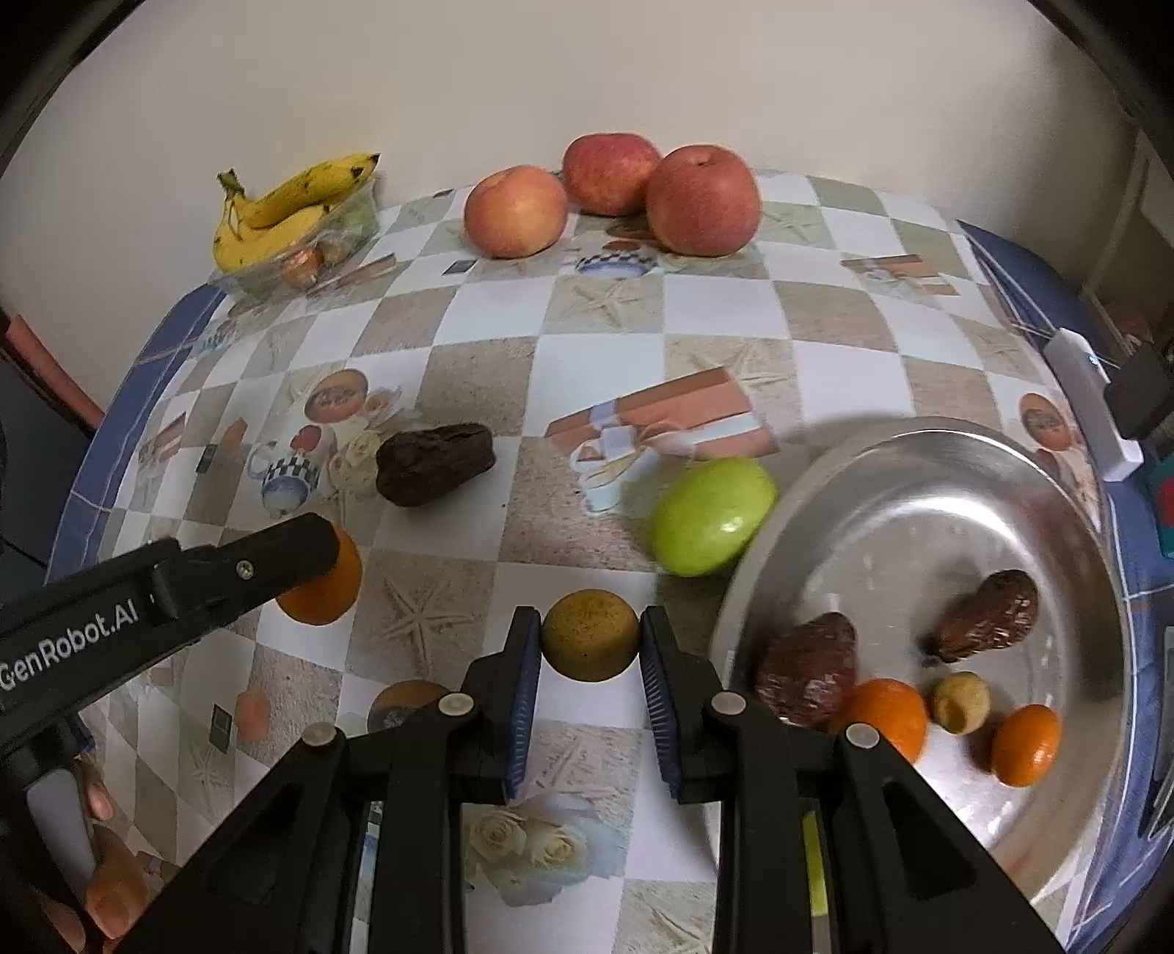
If a box is put right beside the green fruit @ (703, 521) on its right-hand side in the picture, is it horizontally closer to the orange @ (323, 597) than the green fruit @ (703, 521) is? no
To fix the centring error on the orange @ (323, 597), should the camera be rotated left or right? left
